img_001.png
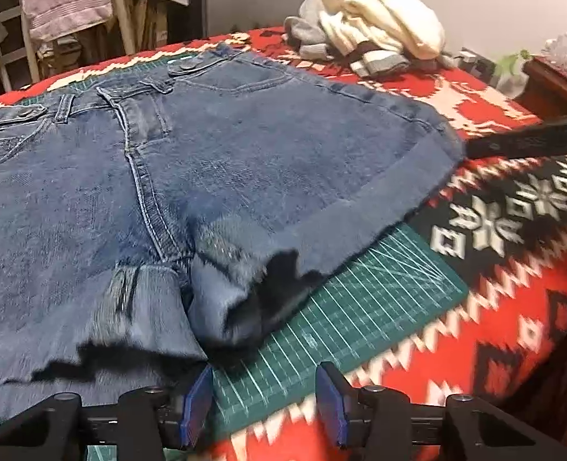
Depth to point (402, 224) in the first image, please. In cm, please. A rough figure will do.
I'd estimate 26 cm.
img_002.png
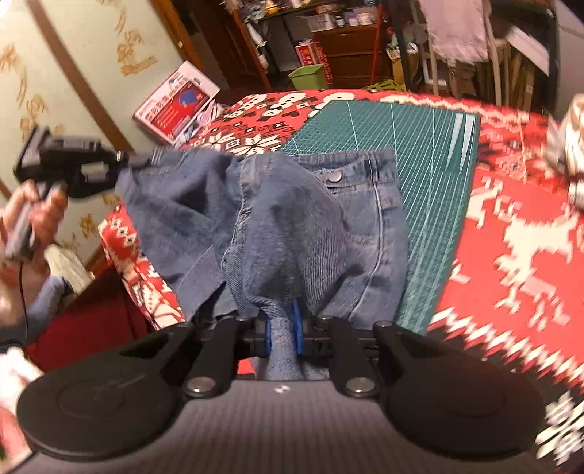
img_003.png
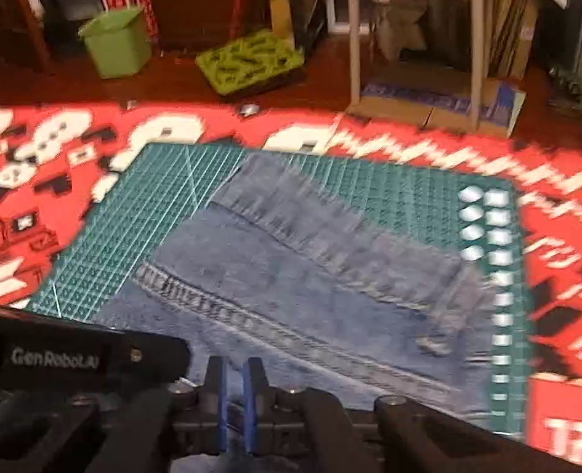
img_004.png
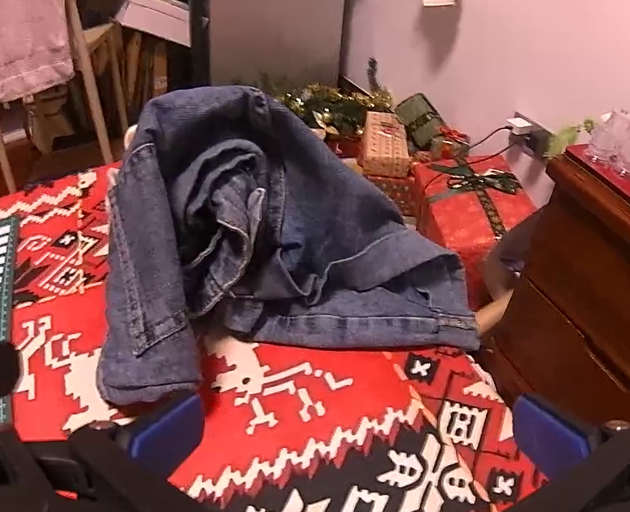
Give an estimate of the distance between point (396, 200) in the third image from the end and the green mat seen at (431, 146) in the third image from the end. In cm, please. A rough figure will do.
I get 13 cm.
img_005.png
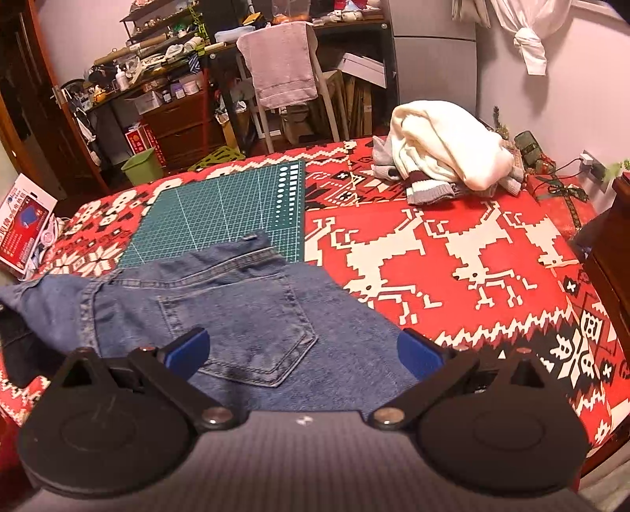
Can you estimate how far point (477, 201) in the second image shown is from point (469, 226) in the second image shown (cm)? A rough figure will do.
Straight line: 4 cm.
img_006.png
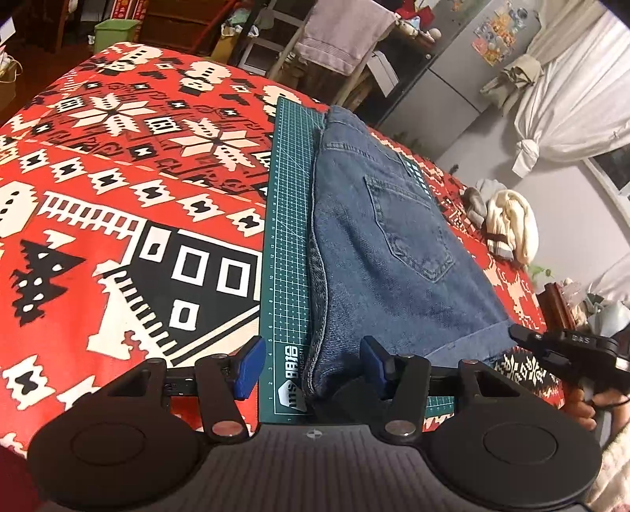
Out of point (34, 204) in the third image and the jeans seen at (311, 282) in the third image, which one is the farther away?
I'd go with point (34, 204) in the third image.
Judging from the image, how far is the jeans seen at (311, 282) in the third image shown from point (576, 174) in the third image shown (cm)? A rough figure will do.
It's about 25 cm.
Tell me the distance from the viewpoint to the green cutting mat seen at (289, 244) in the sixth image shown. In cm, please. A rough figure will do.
The depth is 25 cm.
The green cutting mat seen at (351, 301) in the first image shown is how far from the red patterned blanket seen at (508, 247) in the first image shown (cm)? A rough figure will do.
Around 14 cm, point to point.
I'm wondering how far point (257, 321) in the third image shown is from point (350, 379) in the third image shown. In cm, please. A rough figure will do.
The distance is about 5 cm.
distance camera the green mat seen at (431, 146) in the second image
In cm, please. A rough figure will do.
Maybe 32 cm.
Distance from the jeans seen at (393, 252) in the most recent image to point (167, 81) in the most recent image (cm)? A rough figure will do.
~37 cm
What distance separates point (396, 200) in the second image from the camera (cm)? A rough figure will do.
I'd say 27 cm.
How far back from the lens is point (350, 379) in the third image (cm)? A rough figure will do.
I'd say 19 cm.
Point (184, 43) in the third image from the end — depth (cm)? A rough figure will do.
The depth is 155 cm.
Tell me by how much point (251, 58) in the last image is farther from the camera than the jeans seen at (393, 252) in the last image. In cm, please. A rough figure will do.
Around 122 cm, I think.
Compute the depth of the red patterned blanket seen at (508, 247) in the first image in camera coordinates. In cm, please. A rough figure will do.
Somewhere near 26 cm.
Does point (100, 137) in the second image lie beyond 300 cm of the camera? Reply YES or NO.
NO
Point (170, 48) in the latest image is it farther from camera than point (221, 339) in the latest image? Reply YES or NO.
YES
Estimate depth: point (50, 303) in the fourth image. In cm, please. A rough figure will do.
Its depth is about 38 cm.
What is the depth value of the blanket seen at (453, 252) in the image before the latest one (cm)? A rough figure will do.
Close to 29 cm.
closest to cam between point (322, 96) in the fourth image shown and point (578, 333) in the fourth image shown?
Should be point (578, 333) in the fourth image shown.
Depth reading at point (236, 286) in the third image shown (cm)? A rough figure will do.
Around 21 cm.
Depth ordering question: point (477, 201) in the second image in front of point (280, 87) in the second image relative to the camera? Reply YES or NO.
YES
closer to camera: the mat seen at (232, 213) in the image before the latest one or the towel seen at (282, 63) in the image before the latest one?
The mat sits closer.
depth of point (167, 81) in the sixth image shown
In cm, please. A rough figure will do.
30 cm.
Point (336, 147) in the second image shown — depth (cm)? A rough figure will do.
Somewhere near 39 cm.
